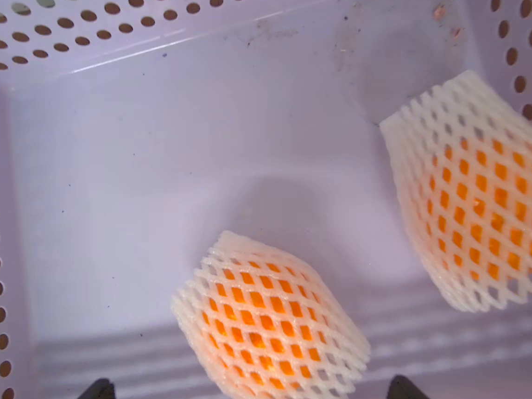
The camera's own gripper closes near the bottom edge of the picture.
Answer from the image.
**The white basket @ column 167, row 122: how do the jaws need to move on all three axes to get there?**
2 inches left / 2 inches up / 6 inches forward

